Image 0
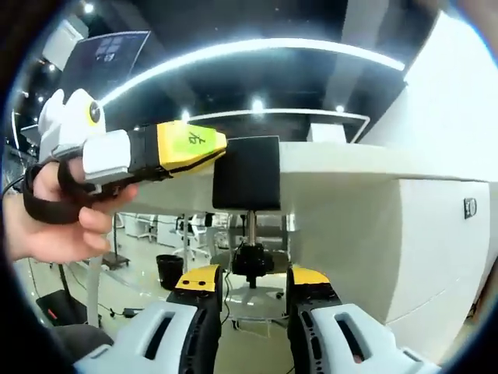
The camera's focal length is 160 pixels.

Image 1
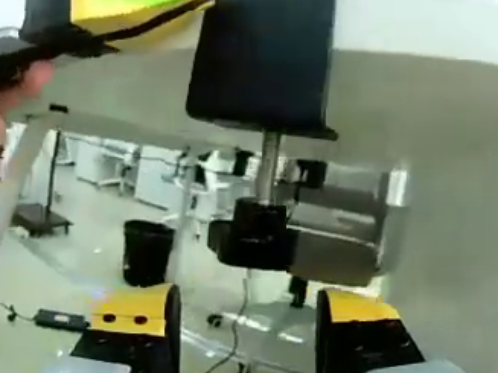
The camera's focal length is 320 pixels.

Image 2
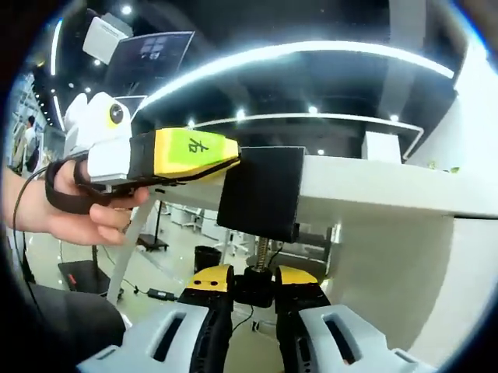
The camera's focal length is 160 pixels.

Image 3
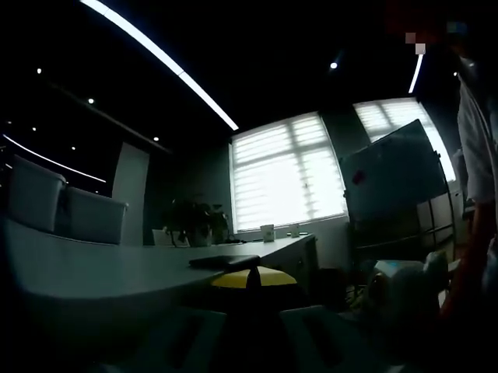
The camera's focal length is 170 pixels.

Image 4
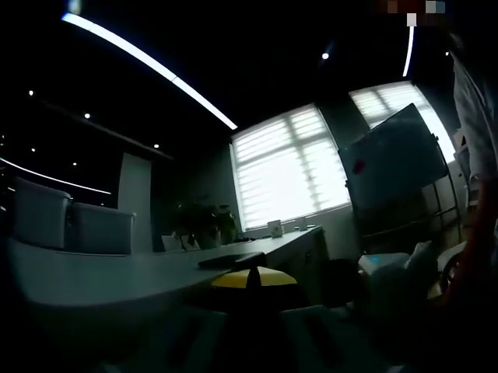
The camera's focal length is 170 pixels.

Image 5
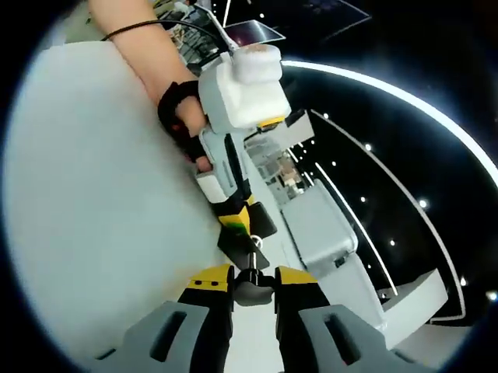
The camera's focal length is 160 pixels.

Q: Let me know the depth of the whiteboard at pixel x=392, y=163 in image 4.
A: 84.9 centimeters
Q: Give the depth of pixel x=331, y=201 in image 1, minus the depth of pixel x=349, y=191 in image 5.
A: -330.0 centimeters
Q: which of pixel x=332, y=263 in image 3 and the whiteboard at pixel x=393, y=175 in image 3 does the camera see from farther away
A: pixel x=332, y=263 in image 3
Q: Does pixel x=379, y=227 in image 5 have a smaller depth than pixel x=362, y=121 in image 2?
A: nope
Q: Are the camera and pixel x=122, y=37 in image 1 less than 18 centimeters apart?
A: yep
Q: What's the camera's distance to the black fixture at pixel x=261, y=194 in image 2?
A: 9.1 centimeters
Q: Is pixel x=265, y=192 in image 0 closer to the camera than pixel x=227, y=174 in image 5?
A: yep
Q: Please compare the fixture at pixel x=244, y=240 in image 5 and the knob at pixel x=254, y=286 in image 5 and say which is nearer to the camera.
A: the knob
